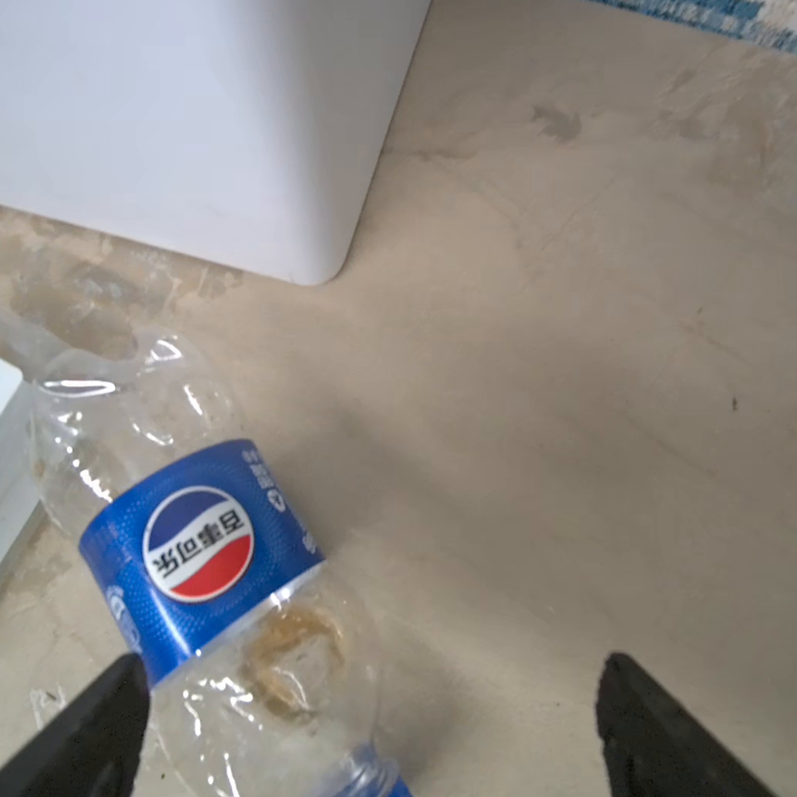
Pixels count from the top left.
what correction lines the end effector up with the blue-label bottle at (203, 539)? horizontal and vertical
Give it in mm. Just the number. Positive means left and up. [41, 0]
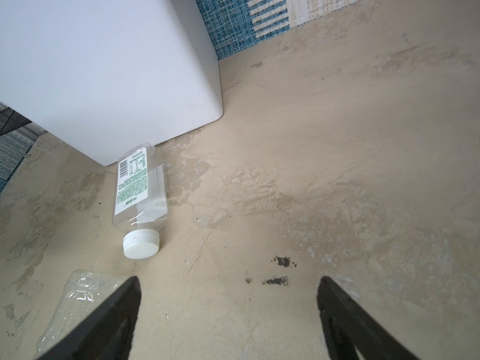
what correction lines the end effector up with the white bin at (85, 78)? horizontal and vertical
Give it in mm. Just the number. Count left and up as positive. [187, 77]
